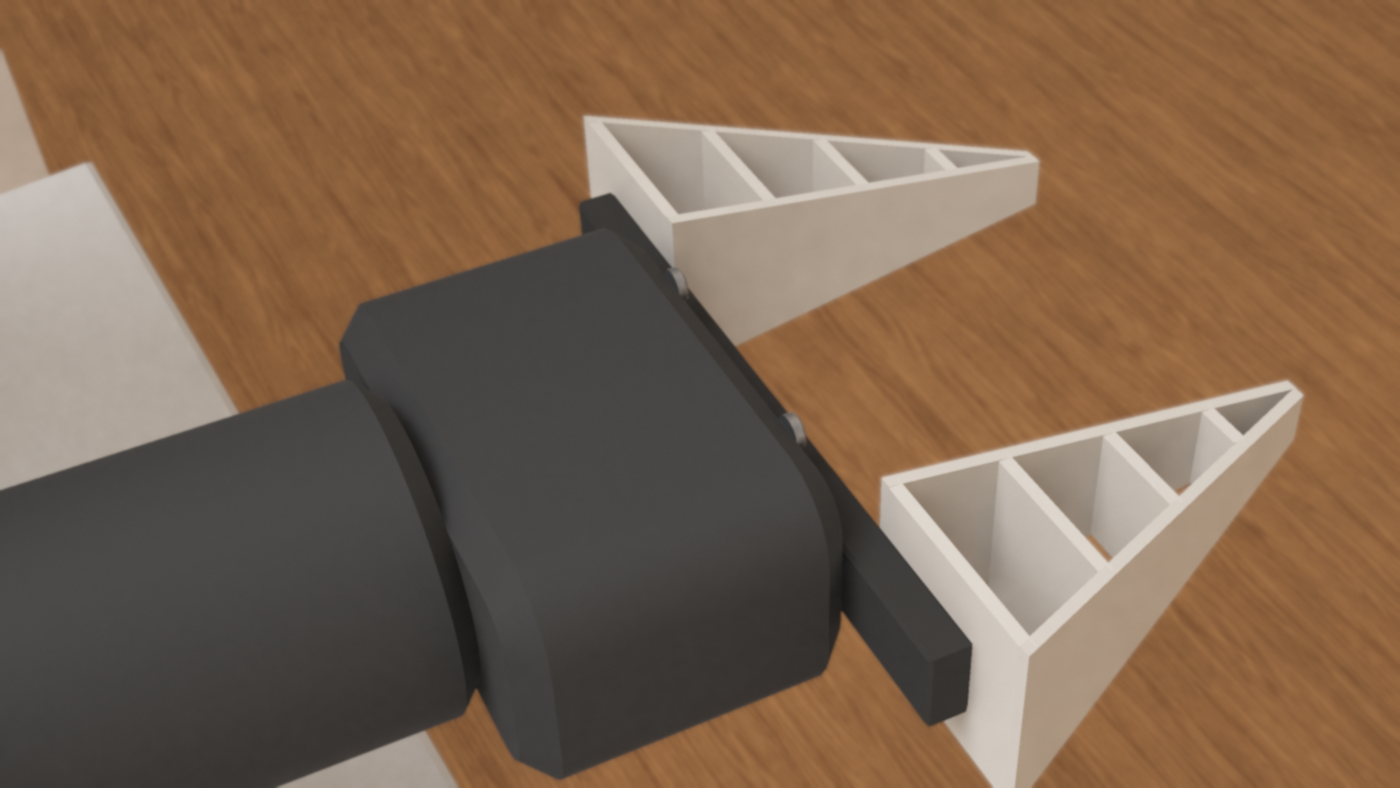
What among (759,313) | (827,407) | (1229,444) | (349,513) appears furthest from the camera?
(827,407)

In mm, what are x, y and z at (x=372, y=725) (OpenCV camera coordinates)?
(-39, 39, 228)

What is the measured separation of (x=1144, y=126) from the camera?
1916 millimetres

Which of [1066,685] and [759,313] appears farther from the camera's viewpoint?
[759,313]

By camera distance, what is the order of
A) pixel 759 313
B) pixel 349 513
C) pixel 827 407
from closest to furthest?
pixel 349 513, pixel 759 313, pixel 827 407

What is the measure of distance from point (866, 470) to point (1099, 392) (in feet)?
0.73

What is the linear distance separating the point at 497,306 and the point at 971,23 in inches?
73.25

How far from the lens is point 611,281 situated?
25.5cm

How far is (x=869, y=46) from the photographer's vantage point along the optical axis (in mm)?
2025

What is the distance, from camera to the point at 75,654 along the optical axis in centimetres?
21.0

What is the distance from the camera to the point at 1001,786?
0.23 meters

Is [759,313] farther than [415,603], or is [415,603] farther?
[759,313]

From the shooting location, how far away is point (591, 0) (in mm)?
2102

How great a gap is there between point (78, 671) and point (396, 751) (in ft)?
0.59

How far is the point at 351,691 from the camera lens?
0.22 metres

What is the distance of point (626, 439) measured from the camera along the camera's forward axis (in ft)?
0.76

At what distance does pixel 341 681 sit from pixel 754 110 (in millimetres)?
1771

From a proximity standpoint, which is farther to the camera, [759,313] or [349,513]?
[759,313]

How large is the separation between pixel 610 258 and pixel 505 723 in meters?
0.07

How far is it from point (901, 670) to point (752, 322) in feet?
0.26

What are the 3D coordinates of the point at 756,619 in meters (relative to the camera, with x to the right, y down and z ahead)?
(0.007, 0.027, 0.227)

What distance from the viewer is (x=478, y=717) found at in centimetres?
146.9

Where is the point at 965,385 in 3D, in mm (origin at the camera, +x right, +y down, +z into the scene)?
(234, -7, 1685)
